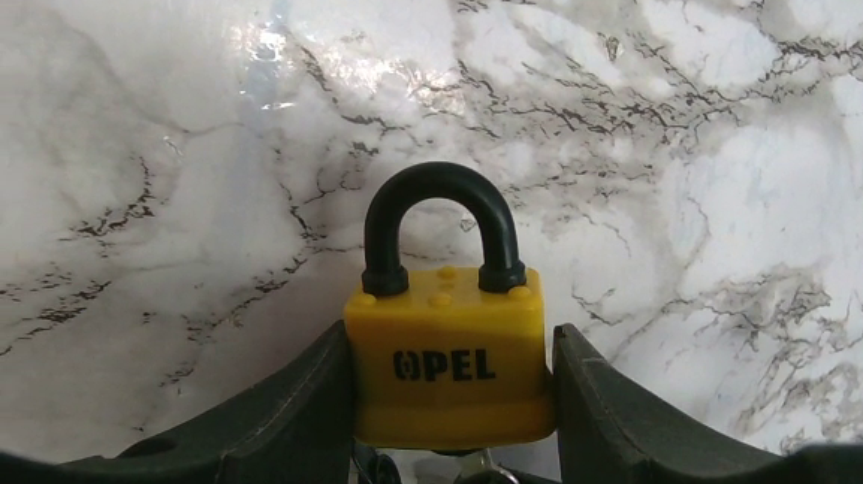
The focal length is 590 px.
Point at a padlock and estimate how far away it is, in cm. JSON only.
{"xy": [446, 341], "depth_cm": 12.3}
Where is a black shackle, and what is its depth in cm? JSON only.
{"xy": [437, 180], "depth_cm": 12.2}
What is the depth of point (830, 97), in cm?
24.9
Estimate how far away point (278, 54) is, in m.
0.125
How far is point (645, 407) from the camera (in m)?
0.092
